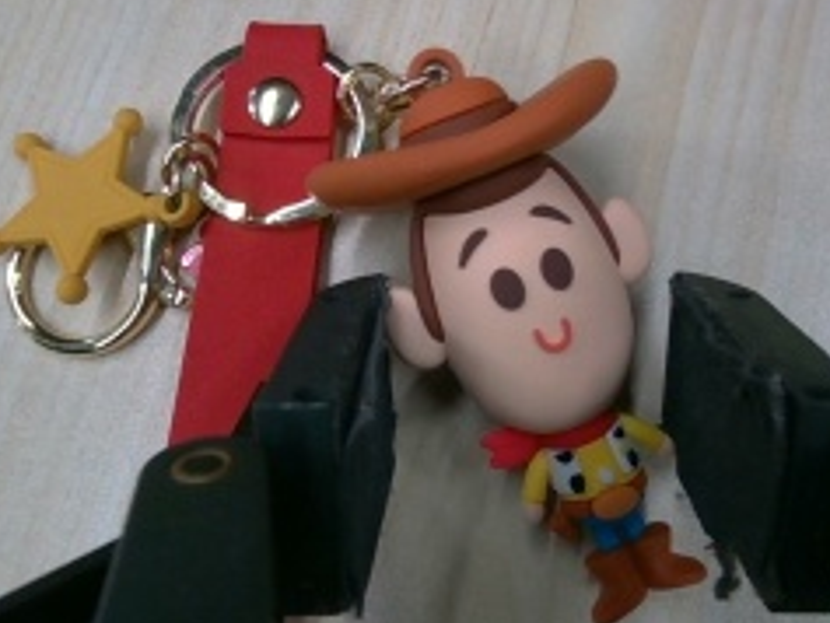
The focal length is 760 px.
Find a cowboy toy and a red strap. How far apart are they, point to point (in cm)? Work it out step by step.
Cowboy toy: pixel (513, 313), depth ≈ 9.0 cm
Red strap: pixel (260, 260), depth ≈ 10.8 cm
Difference in the image plane ≈ 3.5 cm
Depth difference = 10.8 − 9.0 = 1.8 cm
Total distance = √(difference in the image plane² + depth difference²) = √(3.5² + 1.8²) = 3.9 cm
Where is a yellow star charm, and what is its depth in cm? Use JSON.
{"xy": [85, 204], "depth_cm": 10.9}
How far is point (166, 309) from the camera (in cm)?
11.1
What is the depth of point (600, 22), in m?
0.121
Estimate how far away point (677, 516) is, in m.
0.106
